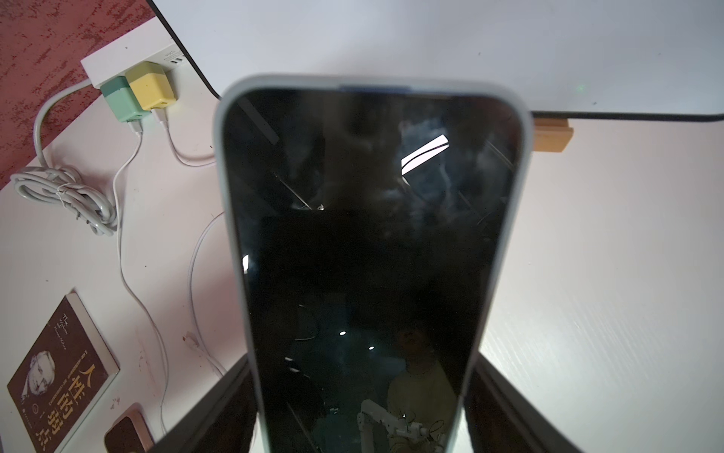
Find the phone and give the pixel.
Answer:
(372, 255)

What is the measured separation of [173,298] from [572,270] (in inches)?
18.58

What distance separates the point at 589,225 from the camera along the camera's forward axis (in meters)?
0.23

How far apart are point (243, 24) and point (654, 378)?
0.42 metres

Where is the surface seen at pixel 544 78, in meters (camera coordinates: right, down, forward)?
(0.126, -0.091, 0.170)

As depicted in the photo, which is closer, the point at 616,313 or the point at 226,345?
the point at 616,313

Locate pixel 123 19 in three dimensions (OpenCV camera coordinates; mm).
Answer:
(-326, -264, 351)

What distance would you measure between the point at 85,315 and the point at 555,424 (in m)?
0.63

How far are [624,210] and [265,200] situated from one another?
0.30 metres

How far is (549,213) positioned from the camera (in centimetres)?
23.5

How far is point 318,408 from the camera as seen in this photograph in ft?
0.29

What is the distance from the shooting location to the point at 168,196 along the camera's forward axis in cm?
36.4

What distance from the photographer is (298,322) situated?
0.08 m

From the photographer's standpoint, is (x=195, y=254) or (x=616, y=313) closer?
(x=616, y=313)

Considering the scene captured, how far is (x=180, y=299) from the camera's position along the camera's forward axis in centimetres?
35.0

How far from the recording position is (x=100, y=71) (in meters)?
0.34

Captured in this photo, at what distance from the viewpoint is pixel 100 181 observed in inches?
15.89

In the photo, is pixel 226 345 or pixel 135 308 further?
pixel 135 308
